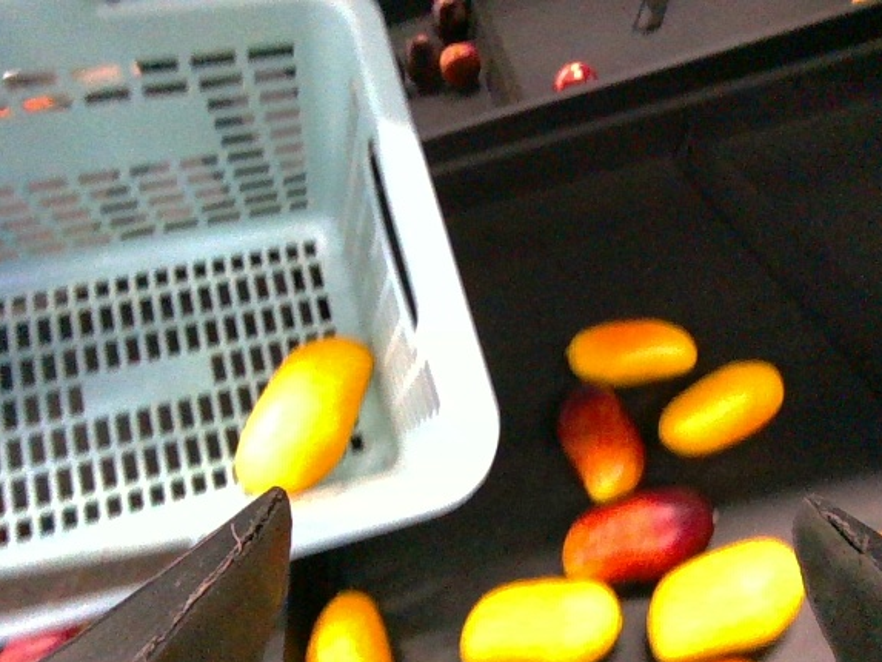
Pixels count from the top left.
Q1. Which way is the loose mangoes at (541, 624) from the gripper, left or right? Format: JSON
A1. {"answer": "right"}

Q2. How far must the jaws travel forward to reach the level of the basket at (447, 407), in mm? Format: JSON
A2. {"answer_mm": 144}

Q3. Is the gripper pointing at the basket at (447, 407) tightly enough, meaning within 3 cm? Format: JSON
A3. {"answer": false}

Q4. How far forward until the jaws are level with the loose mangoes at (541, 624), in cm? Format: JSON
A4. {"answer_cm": 19.0}

